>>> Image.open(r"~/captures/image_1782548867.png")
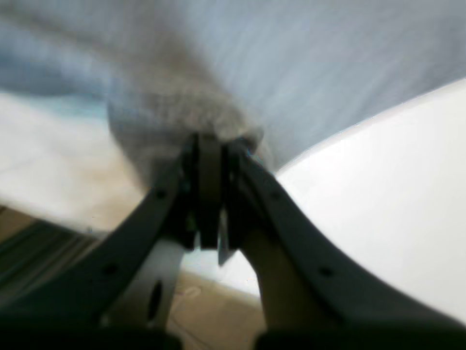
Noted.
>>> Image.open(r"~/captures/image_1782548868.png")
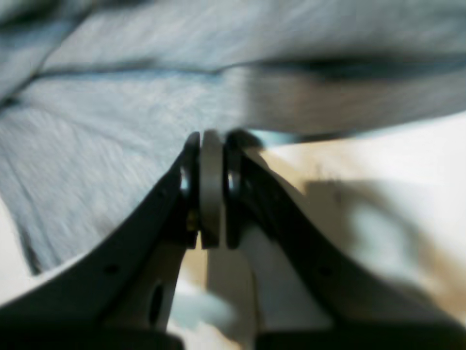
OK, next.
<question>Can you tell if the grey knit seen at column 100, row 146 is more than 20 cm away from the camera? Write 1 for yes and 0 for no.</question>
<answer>0</answer>
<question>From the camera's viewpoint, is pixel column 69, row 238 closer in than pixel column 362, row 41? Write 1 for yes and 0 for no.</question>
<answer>0</answer>
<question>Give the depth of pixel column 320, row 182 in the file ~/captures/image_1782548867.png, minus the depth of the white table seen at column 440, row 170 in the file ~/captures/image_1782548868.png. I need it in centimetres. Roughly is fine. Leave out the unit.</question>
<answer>15</answer>
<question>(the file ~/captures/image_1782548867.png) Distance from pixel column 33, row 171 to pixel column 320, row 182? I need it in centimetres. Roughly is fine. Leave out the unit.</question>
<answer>26</answer>
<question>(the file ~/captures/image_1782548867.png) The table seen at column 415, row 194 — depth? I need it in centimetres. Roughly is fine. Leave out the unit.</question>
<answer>27</answer>
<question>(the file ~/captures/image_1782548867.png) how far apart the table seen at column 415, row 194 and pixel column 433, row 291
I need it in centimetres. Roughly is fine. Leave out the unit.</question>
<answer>12</answer>
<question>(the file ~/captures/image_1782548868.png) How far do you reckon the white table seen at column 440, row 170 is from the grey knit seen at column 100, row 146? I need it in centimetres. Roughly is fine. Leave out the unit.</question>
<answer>15</answer>
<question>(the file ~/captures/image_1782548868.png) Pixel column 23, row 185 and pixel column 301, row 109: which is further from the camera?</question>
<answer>pixel column 23, row 185</answer>
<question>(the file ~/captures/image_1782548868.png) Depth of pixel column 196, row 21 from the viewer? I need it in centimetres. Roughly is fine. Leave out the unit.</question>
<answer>12</answer>
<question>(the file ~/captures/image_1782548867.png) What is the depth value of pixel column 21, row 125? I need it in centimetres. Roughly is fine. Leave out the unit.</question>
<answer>22</answer>
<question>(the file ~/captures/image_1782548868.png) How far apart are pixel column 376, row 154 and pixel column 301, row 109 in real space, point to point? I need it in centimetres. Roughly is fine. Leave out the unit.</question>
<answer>3</answer>
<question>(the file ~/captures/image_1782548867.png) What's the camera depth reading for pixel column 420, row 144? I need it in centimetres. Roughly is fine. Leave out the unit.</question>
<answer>25</answer>
